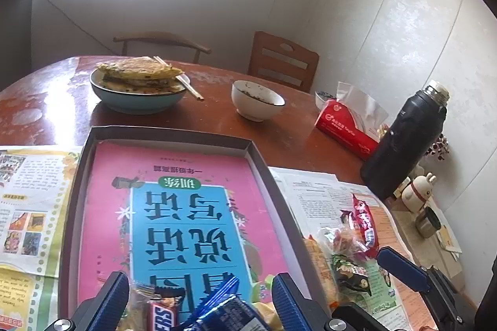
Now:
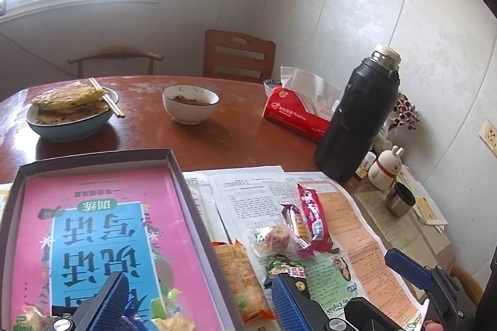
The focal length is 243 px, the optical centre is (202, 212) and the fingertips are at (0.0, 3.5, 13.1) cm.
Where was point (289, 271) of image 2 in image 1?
[355, 269]
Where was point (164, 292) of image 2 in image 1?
[254, 278]
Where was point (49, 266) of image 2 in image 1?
[129, 239]
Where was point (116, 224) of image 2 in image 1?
[202, 204]
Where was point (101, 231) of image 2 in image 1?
[187, 210]
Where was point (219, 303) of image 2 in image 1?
[304, 292]
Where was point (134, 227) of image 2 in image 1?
[221, 210]
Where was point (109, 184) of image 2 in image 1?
[190, 164]
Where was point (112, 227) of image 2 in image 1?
[199, 208]
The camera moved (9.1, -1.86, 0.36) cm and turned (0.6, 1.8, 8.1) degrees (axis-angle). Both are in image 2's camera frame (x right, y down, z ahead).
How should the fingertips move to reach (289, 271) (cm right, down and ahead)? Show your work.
Same point in image 1: (355, 269)
Lens distortion: too large to triangulate
Depth: about 24.8 cm
Right of the camera: about 9.5 cm
Down from the camera: about 6.5 cm
Offset = (right, down, depth) - fingertips = (9.5, 6.5, 24.8) - (0.0, 3.5, 13.1) = (9.5, 3.0, 11.7) cm
Is that point where the fingertips would close? no
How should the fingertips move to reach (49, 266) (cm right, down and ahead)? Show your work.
Same point in image 1: (129, 239)
Lens distortion: too large to triangulate
Depth: about 21.5 cm
Right of the camera: about -16.2 cm
Down from the camera: about 5.7 cm
Offset = (right, down, depth) - fingertips = (-16.2, 5.7, 21.5) - (0.0, 3.5, 13.1) = (-16.2, 2.2, 8.4) cm
Is that point where the fingertips would close? no
